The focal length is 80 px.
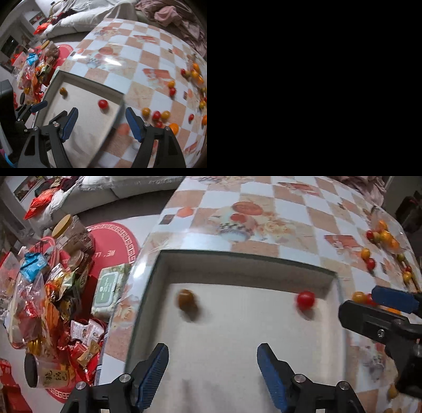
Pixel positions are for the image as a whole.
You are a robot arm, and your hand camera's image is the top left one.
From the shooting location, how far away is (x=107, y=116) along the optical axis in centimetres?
17.6

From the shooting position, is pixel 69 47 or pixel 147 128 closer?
pixel 147 128

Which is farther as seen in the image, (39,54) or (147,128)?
(39,54)

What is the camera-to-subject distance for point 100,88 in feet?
0.63

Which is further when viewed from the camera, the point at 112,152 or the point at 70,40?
the point at 70,40

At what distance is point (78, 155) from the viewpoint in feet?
0.48

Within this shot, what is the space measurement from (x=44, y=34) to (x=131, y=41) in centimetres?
231.4

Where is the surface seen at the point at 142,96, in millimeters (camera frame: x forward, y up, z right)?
(175, -20, 99)

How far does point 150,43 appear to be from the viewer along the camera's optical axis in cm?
22.5

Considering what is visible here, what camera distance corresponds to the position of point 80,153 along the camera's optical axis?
0.489 ft

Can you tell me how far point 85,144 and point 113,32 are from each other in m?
0.41

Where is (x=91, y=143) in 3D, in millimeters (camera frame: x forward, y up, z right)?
(157, -132, -23)

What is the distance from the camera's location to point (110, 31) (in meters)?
0.29

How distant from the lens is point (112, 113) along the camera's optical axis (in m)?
0.18

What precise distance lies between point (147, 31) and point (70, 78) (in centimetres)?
38.6

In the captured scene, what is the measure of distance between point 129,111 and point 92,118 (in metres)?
0.11

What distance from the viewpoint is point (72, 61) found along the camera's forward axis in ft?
0.89

